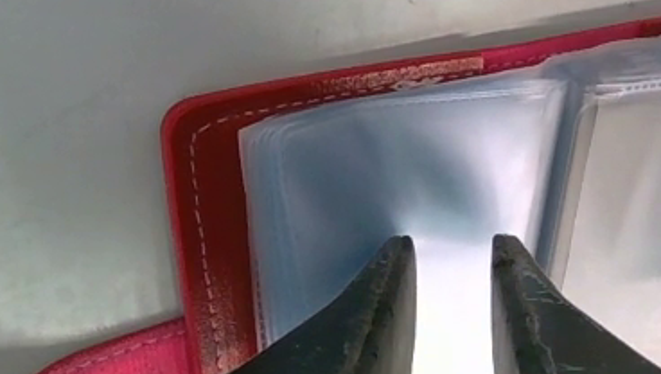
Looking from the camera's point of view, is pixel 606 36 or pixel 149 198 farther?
pixel 606 36

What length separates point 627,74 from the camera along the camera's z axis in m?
0.15

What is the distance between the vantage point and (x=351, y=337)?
9.5 cm

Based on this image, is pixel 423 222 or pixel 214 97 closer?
pixel 214 97

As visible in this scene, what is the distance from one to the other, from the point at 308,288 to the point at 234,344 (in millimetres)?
16

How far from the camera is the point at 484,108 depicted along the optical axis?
14.3 cm

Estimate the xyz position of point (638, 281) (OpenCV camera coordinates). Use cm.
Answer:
(7.6, 2.3, 18.1)

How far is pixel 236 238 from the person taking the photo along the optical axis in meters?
0.14

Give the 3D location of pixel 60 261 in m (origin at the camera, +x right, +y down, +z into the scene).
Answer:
(-0.041, 0.011, 0.127)

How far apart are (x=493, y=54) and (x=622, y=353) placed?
0.249ft

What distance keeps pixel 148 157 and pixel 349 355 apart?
52 millimetres

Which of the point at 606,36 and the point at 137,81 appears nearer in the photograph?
the point at 137,81

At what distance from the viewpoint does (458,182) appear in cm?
14.8

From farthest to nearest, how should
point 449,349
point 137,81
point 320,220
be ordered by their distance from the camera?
point 449,349
point 320,220
point 137,81

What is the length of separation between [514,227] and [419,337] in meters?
0.03

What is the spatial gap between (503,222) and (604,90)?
0.111ft

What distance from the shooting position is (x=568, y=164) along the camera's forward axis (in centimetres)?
15.5

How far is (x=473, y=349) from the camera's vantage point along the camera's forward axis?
17.6 centimetres

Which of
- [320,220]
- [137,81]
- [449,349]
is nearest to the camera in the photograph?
[137,81]

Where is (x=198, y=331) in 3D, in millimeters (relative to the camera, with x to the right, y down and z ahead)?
(-22, 25, 142)

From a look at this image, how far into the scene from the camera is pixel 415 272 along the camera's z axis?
153 millimetres

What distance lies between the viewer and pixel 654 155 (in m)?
0.16

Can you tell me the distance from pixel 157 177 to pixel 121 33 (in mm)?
24
